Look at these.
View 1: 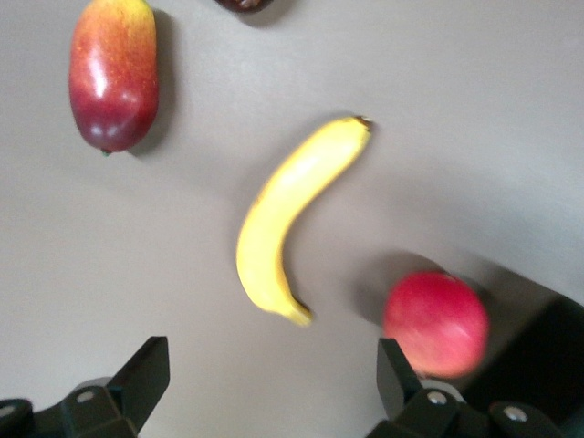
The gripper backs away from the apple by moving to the left.
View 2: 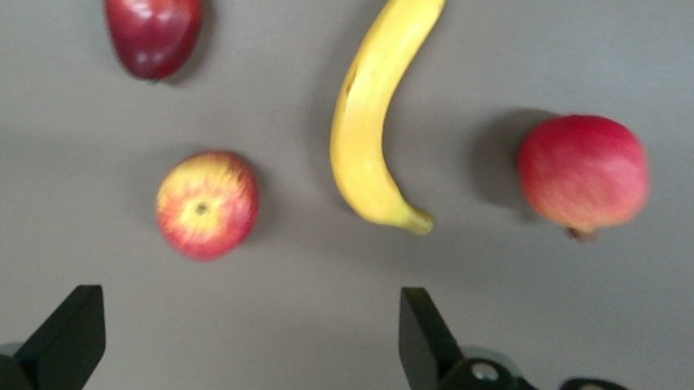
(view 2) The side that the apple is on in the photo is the left.
